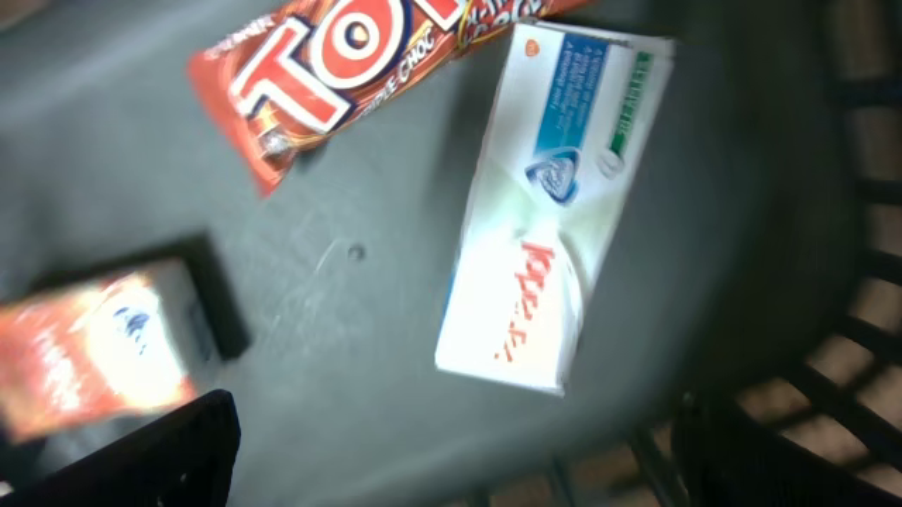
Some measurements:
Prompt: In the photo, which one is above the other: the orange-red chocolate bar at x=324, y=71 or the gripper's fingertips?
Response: the orange-red chocolate bar at x=324, y=71

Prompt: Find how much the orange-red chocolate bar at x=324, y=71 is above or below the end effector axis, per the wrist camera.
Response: up: 6.1 cm

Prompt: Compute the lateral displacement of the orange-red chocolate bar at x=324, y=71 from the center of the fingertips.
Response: left: 3.8 cm

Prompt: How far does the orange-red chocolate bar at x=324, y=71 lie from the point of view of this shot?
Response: about 13.7 cm

